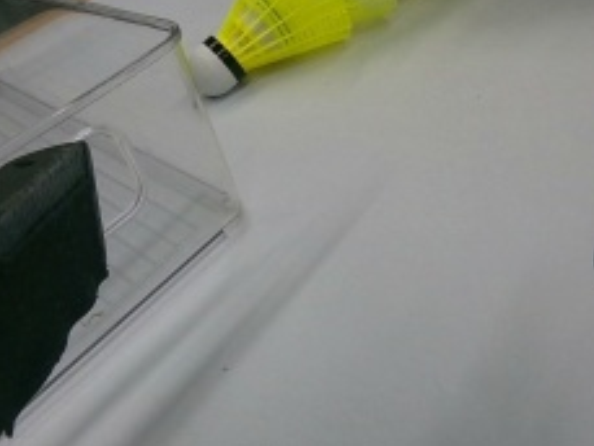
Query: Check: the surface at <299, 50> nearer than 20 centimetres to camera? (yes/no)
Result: No
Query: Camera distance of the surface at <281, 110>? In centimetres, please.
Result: I'd estimate 27.0 centimetres.
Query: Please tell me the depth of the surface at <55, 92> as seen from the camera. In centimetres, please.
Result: About 28.6 centimetres from the camera.
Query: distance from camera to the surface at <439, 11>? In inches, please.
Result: The surface at <439, 11> sits about 12.0 inches away.
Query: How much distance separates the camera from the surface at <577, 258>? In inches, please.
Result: Roughly 6.8 inches.
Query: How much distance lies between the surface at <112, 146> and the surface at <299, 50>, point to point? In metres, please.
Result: ~0.156 metres
